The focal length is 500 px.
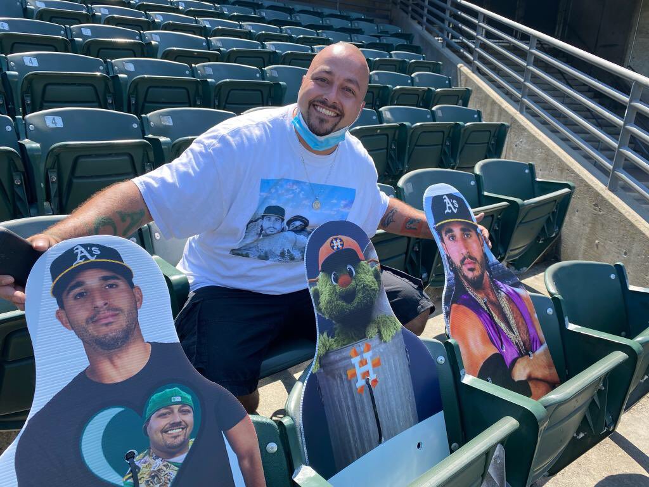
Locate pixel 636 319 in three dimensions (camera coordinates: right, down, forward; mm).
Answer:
(1365, 332, 2201)

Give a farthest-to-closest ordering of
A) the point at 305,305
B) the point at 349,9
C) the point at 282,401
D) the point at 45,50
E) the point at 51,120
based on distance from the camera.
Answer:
the point at 349,9, the point at 45,50, the point at 51,120, the point at 282,401, the point at 305,305

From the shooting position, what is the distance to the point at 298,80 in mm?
5168

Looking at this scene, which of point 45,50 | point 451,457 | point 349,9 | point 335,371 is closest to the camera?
point 451,457

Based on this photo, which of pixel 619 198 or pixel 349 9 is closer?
pixel 619 198

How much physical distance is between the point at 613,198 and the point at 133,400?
3910 millimetres

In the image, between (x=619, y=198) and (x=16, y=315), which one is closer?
(x=16, y=315)

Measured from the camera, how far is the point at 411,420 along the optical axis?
1.44 m

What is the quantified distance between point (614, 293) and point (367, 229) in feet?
3.82

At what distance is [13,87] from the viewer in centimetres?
344

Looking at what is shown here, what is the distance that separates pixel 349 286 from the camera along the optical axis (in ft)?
4.65

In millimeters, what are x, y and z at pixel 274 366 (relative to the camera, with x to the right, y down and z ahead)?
(-170, 417, 1699)

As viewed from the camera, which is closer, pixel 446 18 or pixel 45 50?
pixel 45 50

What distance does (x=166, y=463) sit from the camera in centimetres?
93

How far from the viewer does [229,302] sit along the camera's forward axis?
1.68 meters

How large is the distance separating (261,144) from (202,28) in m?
5.48

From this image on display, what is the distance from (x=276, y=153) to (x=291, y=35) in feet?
20.2

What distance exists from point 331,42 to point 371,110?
3.99 metres

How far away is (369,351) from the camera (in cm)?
140

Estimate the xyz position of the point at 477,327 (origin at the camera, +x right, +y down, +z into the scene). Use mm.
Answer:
(525, 288, 1722)

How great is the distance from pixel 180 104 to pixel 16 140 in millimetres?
1619

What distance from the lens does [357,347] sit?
54.3 inches

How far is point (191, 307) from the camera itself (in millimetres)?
1656
